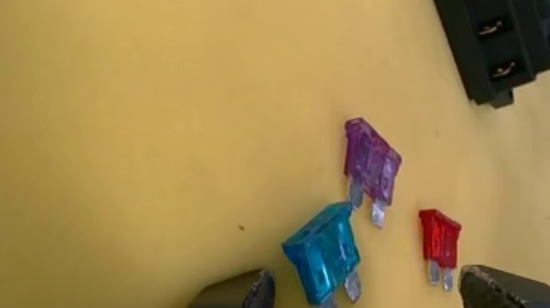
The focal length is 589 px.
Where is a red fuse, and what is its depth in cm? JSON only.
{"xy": [437, 238], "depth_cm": 15.3}
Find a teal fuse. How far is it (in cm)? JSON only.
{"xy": [321, 256], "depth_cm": 10.3}
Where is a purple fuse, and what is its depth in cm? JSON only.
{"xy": [371, 162], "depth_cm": 13.1}
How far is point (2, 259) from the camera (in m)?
0.063
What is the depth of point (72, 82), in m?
0.074
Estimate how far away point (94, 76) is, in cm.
7.7
